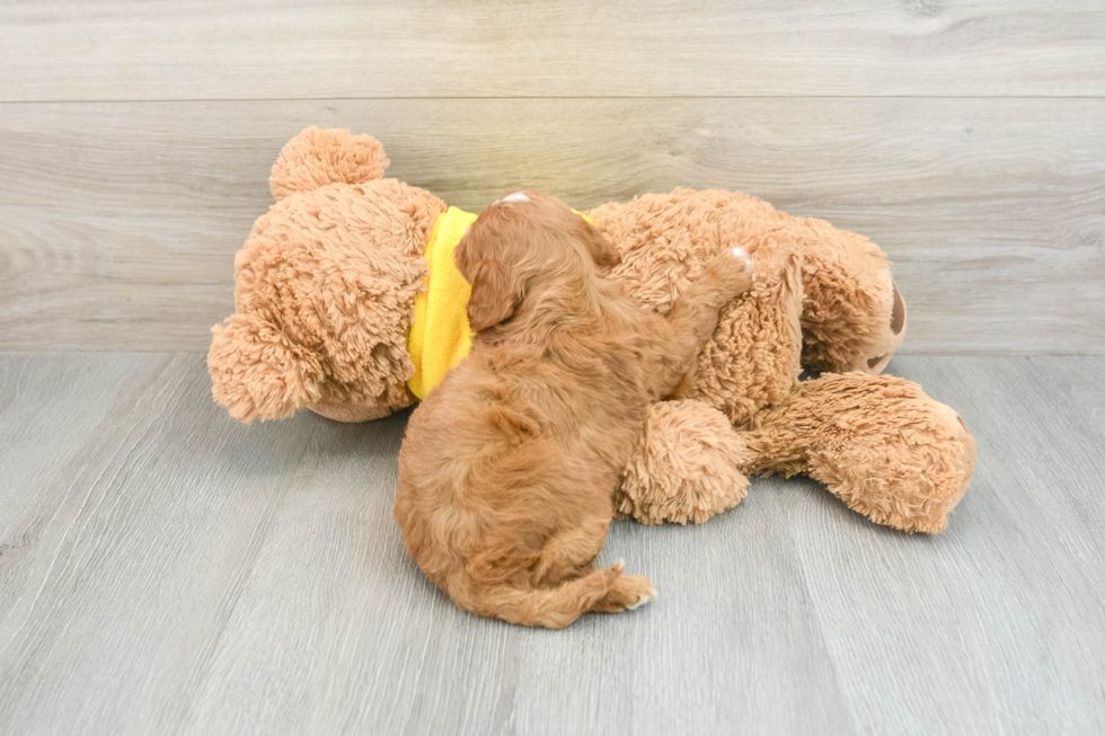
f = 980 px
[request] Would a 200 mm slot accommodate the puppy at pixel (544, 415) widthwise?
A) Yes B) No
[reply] A
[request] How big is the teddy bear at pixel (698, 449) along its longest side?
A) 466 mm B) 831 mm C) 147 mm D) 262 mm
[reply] A
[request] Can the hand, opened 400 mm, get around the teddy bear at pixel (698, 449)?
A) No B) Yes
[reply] B
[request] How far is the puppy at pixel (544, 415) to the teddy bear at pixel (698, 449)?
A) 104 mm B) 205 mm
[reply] A
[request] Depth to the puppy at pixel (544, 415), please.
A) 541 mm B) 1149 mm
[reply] A
